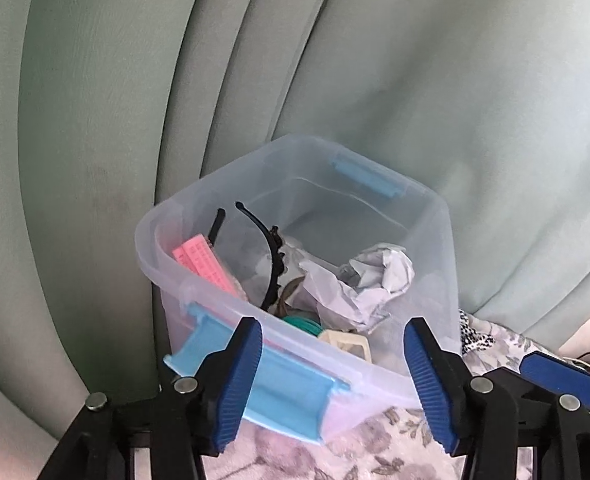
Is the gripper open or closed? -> The gripper is open.
Length of the straight line joining the point located at 204,263 and the point located at 273,260 (inches)? Round it. -> 5
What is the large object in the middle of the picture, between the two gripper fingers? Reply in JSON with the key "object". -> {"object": "translucent bin"}
The point located at 273,260 vs the point located at 204,263: is the first one nearer the camera? Return a boolean. -> False
By how much does the camera's distance to the spot at 401,24 exceed its distance to the spot at 268,23 (inches)? Round it. -> 2
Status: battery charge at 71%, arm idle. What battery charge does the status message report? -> The battery charge is reported as 71%.
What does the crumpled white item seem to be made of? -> It seems to be made of thin paper or tissue.
